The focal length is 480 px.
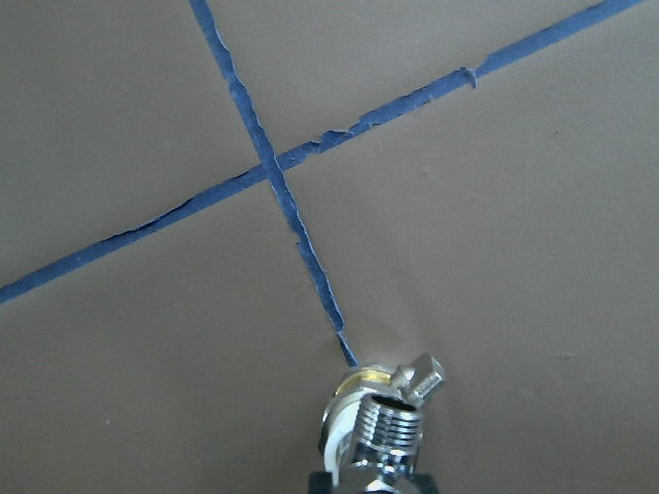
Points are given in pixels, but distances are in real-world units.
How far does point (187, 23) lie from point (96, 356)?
215 mm

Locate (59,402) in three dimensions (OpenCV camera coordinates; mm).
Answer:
(-169, 98, 296)

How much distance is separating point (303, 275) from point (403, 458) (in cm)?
14.5

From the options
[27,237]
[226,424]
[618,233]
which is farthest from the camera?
[27,237]

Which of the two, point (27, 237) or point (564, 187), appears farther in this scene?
point (27, 237)

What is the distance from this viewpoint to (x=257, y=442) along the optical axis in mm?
279

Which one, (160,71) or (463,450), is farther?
(160,71)

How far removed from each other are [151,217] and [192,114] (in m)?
0.07

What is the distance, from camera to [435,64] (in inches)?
10.84

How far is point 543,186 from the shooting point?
0.868ft

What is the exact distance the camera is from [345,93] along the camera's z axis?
28.1 cm

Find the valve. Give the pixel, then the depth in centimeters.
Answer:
(342, 404), 20.1 centimeters

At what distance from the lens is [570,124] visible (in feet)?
0.87

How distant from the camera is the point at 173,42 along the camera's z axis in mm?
297

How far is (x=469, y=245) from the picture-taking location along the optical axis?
0.881 ft

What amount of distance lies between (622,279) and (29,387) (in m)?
0.36

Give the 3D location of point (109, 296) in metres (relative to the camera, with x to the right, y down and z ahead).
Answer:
(-0.137, 0.032, 0.295)

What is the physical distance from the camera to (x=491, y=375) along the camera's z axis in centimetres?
26.4
